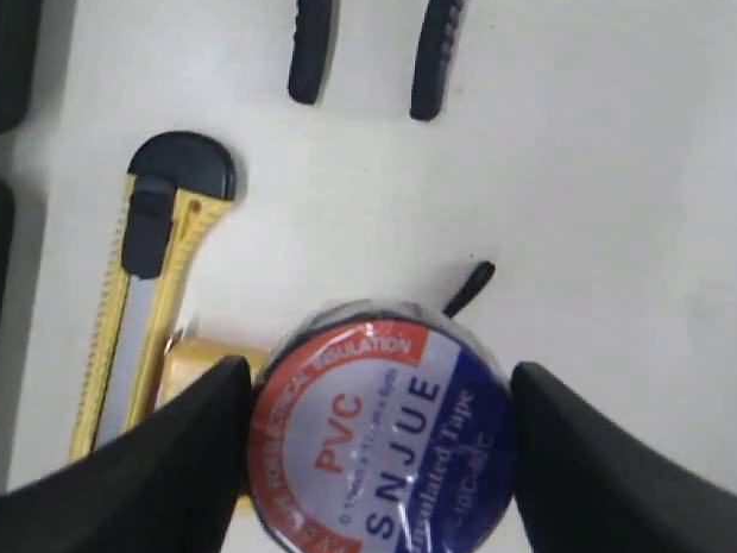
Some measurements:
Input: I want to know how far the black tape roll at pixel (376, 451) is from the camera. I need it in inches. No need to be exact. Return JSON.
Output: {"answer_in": 4}
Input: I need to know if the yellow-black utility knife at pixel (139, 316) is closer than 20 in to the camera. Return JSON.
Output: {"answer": true}
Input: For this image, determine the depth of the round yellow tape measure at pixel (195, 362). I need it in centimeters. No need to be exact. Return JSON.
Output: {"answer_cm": 21}
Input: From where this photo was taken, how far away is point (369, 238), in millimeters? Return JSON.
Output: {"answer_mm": 216}
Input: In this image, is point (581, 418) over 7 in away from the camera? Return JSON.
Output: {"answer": false}
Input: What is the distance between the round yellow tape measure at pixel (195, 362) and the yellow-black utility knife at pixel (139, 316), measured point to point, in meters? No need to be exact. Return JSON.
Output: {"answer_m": 0.03}
